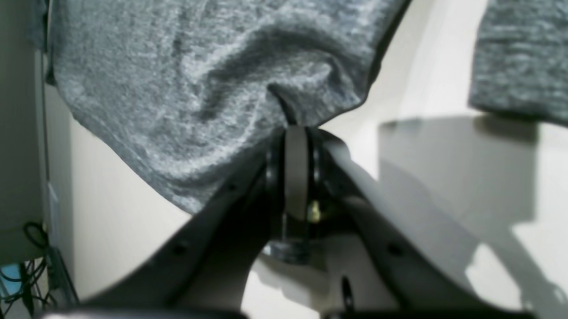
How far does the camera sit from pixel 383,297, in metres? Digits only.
0.056
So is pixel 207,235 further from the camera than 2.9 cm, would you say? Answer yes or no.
Yes
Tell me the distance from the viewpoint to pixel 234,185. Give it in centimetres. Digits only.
9.0
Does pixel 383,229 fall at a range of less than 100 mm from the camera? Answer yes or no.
Yes
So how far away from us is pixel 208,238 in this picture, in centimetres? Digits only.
6.7
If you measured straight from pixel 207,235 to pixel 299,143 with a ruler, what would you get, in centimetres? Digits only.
4.9
